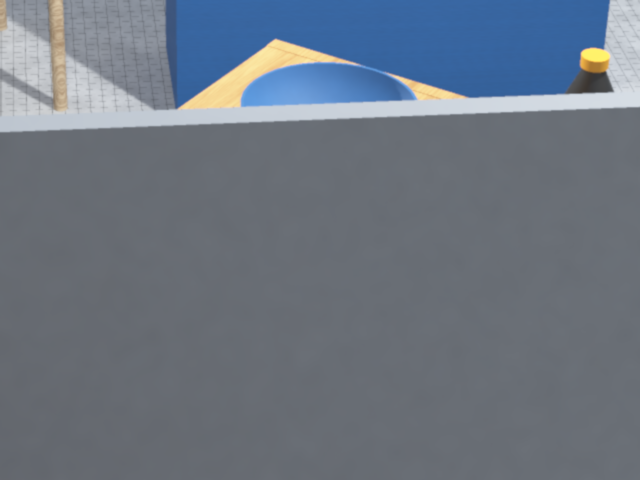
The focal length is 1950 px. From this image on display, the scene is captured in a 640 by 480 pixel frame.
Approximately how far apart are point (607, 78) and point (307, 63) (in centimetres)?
37.7

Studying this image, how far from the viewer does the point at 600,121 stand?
4.093 ft

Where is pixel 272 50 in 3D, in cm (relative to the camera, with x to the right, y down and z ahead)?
(-4.8, -19.1, 196.9)

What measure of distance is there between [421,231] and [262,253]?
0.10 m

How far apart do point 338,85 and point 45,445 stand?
0.65m

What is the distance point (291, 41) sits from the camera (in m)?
3.74

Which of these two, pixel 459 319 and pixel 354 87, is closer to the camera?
pixel 459 319

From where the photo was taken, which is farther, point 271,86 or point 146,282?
point 271,86

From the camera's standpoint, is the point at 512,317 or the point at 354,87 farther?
the point at 354,87

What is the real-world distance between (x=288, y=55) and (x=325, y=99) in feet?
0.37

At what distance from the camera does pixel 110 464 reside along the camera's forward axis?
52.91 inches

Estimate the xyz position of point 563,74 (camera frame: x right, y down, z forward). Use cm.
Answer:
(48.2, -32.7, 386.5)

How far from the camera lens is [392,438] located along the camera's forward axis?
4.479 feet

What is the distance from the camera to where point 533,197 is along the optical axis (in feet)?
4.17

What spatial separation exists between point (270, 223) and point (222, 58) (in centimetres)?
251.5

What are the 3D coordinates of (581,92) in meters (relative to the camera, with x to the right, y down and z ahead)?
(0.278, -0.157, 2.073)

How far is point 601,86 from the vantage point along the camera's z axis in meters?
2.07

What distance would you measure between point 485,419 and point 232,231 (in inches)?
9.60

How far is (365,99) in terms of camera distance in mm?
1861

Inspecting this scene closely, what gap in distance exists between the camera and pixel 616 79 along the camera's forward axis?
402.3 cm

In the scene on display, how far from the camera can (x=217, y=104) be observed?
1.87 m
